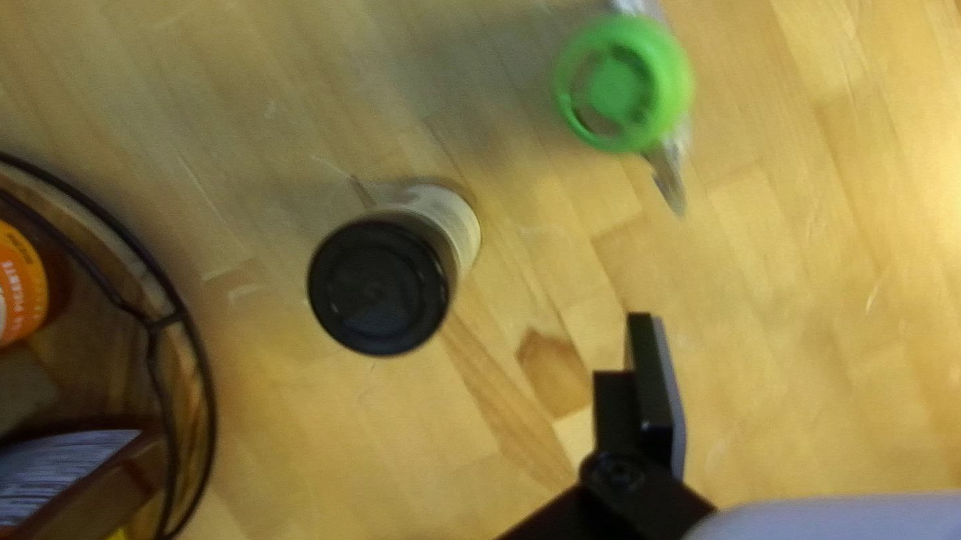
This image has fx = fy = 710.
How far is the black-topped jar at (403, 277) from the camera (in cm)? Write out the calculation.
Physical size ~ 4.2 cm
Endpoints: (363, 215), (436, 328)
Size in pixels = sqrt((436 - 363)**2 + (328 - 215)**2) = 135 px
Distance from the camera = focal length * physical size / size in pixels = 710 * 4.2 / 135 = 22.1 cm
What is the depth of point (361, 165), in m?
0.317
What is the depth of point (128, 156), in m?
0.316
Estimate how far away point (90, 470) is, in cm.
27.6
